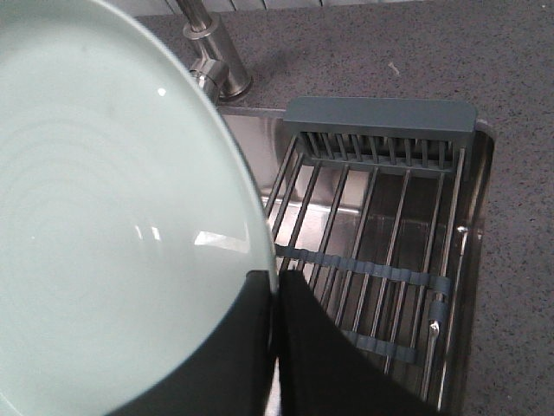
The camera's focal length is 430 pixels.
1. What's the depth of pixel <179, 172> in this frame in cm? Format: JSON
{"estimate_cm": 14.6}
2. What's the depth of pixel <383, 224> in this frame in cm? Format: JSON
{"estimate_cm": 44.2}
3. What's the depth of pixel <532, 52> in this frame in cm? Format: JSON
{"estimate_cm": 42.4}
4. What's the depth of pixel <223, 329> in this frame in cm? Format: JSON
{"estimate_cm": 8.4}
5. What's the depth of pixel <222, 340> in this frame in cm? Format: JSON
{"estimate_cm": 8.0}
